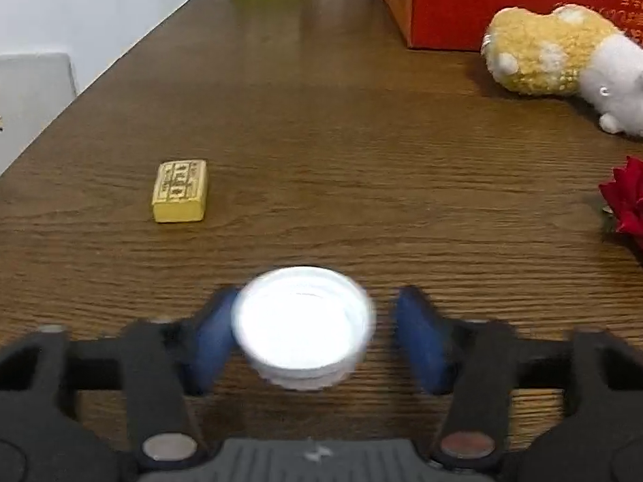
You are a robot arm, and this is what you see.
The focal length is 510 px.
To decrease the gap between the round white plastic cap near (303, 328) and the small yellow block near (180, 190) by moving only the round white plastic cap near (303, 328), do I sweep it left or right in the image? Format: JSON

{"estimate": "left"}

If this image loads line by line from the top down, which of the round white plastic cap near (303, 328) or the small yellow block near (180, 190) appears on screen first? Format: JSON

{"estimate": "the small yellow block"}

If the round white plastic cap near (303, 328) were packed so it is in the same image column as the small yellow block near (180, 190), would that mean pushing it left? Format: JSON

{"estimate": "yes"}

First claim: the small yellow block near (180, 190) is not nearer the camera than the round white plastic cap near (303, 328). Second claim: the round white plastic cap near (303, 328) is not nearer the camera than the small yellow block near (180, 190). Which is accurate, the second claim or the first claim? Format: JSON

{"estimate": "the first claim"}

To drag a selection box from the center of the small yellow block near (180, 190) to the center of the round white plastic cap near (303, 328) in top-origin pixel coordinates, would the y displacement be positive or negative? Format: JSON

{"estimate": "positive"}

